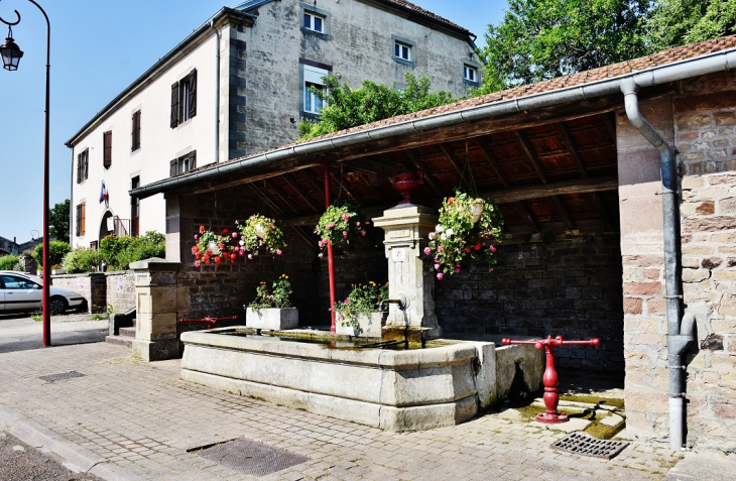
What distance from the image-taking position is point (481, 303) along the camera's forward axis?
888cm

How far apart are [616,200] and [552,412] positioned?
322 centimetres

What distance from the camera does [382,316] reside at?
7000 mm

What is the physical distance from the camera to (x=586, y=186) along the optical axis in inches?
253

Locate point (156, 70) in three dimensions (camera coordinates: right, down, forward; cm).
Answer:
(-651, -525, 1773)

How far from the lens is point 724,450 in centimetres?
420

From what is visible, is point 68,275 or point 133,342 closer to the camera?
point 133,342

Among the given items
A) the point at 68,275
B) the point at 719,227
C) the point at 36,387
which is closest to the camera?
the point at 719,227

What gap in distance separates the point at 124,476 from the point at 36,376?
497 cm

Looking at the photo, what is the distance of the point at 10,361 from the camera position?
938cm

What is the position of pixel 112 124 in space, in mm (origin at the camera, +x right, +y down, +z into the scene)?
(-9560, -4337, 21516)

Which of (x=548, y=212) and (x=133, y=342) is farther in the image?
(x=133, y=342)

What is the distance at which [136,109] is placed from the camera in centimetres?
1938

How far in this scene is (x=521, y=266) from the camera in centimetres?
845

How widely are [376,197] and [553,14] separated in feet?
36.8

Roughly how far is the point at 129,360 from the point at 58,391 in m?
2.14

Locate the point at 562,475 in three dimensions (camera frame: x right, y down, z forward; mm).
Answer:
(1285, 1555, 3809)

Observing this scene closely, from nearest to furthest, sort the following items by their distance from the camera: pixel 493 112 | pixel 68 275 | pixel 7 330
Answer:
pixel 493 112
pixel 7 330
pixel 68 275

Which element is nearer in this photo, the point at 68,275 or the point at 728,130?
the point at 728,130

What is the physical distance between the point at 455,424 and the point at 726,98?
3.38 meters

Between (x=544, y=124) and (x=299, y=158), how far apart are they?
10.1 ft

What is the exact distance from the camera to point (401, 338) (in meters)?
6.37

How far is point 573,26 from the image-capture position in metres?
15.8
